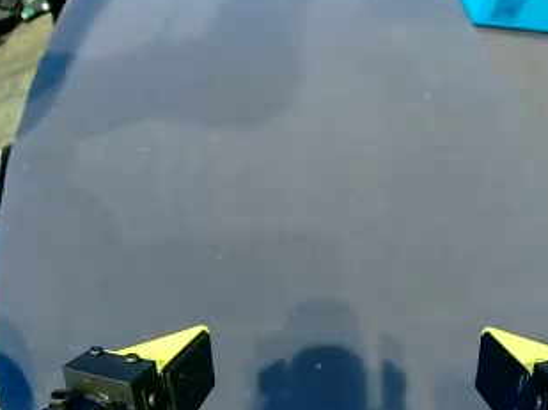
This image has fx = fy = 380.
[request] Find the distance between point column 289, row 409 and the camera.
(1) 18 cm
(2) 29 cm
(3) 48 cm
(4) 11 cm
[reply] 2
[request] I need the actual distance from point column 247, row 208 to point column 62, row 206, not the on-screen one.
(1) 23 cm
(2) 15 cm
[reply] 1
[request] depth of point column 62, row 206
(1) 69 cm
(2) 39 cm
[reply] 2
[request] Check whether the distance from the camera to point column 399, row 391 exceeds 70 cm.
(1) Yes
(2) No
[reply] 2
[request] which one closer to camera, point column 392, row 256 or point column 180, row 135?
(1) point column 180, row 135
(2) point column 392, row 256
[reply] 2
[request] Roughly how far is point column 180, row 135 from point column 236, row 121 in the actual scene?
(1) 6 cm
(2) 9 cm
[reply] 1
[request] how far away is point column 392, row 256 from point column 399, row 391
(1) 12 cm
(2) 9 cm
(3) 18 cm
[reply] 1
